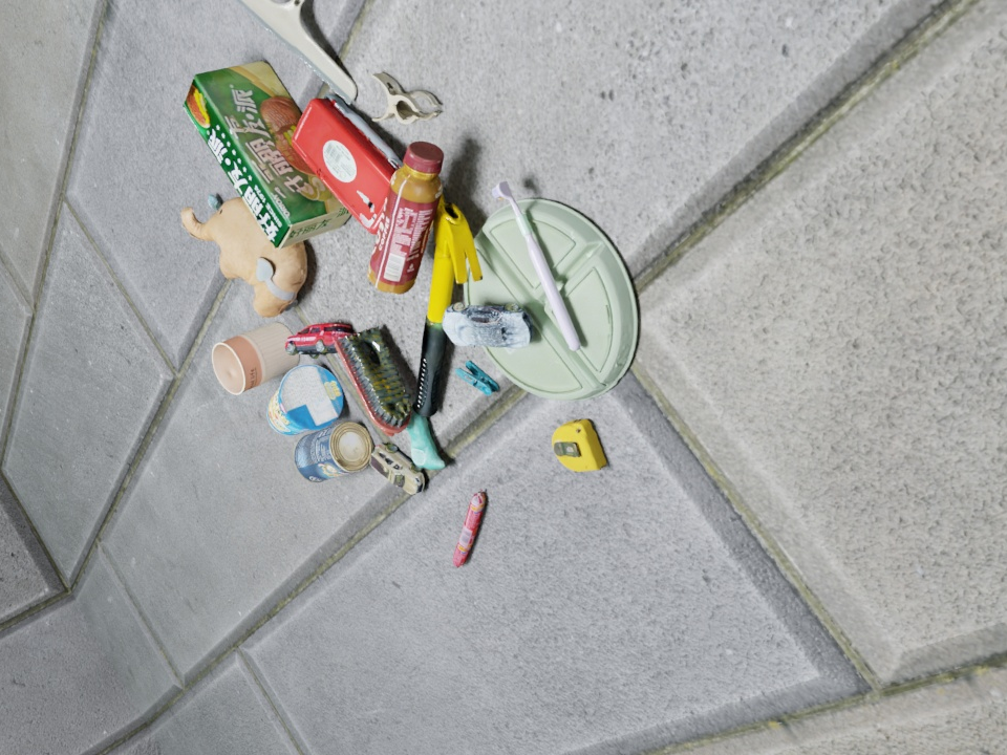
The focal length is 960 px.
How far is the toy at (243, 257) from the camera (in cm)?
136.7
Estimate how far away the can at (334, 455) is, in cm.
141.2
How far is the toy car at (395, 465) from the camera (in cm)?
134.4
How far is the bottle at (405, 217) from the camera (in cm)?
106.0
